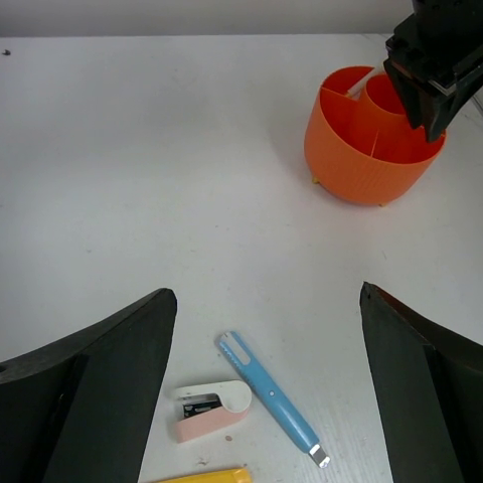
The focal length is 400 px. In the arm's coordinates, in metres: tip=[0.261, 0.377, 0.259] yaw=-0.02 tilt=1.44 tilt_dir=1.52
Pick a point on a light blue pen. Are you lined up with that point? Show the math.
Light blue pen: pixel (250, 367)
Where the gripper would land, going straight down: (220, 403)
Offset right in the picture ≈ 0.025 m
Offset up in the picture ≈ 0.034 m
Picture right, in the arm's axes = (cos(yaw), sin(yaw)) = (cos(-0.02), sin(-0.02)) = (1.000, -0.020)
Picture up, in the arm's axes = (-sin(yaw), cos(yaw)) = (0.020, 1.000)
Move = offset right × picture right + offset up × picture up = 0.025 × (1.000, -0.020) + 0.034 × (0.020, 1.000) = (0.026, 0.034) m
Target = tip + move = (0.261, 0.377) + (0.026, 0.034) = (0.287, 0.411) m
Distance to move = √(0.026² + 0.034²) = 0.043 m
Lined up (within 0.02 m)? 0.043 ≥ 0.02, so no
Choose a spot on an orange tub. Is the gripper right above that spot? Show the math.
Orange tub: pixel (350, 128)
Where the gripper would land, going straight down: (220, 403)
Offset right in the picture ≈ 0.116 m
Offset up in the picture ≈ 0.282 m
Picture right, in the arm's axes = (cos(yaw), sin(yaw)) = (cos(-0.02), sin(-0.02)) = (1.000, -0.020)
Picture up, in the arm's axes = (-sin(yaw), cos(yaw)) = (0.020, 1.000)
Move = offset right × picture right + offset up × picture up = 0.116 × (1.000, -0.020) + 0.282 × (0.020, 1.000) = (0.122, 0.280) m
Target = tip + move = (0.261, 0.377) + (0.122, 0.280) = (0.383, 0.657) m
Distance to move = √(0.122² + 0.280²) = 0.305 m
Lined up (within 0.02 m)? 0.305 ≥ 0.02, so no
